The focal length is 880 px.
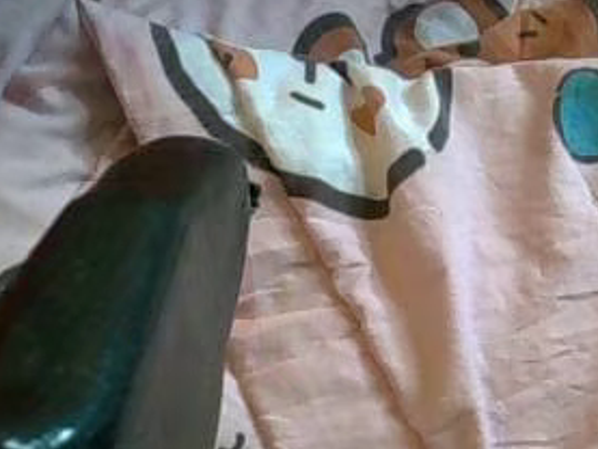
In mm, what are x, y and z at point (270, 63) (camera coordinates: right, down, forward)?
(-8, -56, 307)

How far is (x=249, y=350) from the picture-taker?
26.6 centimetres

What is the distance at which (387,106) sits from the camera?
301 mm

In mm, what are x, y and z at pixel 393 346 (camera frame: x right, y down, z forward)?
(29, 37, 259)

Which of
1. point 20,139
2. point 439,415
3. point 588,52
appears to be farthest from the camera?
point 588,52

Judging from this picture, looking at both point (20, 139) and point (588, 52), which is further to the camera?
point (588, 52)

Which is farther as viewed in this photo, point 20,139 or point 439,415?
point 20,139

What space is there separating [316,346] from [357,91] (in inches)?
3.75

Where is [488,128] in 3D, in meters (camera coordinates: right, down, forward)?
(0.067, -0.034, 0.298)

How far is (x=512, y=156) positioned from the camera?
29.0cm

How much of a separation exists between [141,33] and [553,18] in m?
0.167

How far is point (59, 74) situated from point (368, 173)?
0.342 ft

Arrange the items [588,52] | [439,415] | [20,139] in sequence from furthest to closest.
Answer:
[588,52]
[20,139]
[439,415]

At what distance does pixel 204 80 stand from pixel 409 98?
0.230 feet

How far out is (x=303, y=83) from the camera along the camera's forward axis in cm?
30.6

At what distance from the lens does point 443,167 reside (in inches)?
11.29

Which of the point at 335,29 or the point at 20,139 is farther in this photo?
the point at 335,29

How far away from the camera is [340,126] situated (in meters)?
0.297

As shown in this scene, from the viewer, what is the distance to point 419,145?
0.954 ft

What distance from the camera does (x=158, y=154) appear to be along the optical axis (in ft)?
0.286

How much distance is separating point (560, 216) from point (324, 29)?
0.445 feet

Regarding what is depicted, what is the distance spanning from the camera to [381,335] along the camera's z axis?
0.262m

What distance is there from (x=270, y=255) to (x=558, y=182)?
3.90 inches
